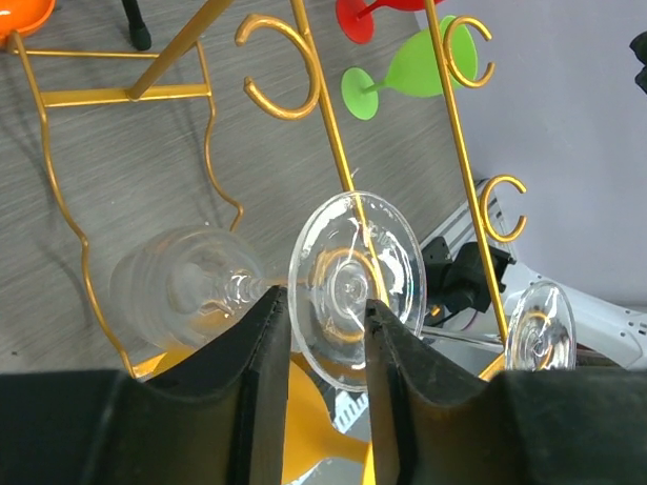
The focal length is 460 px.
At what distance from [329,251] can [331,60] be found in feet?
1.759

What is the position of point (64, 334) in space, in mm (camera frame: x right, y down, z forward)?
(-222, 79, 395)

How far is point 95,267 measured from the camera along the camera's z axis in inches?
16.32

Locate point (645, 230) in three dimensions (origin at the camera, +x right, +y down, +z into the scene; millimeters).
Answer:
(540, -20, 737)

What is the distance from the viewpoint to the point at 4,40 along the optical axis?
1.201 feet

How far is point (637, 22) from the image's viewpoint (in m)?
0.614

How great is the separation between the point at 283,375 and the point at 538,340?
18.3cm

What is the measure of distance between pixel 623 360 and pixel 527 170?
1.314ft

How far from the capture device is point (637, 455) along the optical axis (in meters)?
0.030

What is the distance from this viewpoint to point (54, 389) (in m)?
0.034

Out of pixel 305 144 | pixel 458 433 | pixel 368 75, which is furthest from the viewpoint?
pixel 368 75

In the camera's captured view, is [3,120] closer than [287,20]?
Yes

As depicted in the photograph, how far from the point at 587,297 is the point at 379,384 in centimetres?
56.6

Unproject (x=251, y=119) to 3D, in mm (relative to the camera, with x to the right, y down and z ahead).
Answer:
(-83, -144, 535)

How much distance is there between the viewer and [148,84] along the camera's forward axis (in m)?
0.370

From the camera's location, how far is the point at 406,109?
73.0 centimetres

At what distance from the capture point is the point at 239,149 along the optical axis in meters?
0.522

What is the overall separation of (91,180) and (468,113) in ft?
2.187

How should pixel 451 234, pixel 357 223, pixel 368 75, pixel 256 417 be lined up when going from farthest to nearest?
pixel 451 234
pixel 368 75
pixel 357 223
pixel 256 417

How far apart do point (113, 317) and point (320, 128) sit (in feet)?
1.128

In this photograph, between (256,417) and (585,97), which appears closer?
(256,417)

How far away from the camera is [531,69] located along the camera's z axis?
732 mm

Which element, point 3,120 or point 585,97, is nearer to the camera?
point 3,120
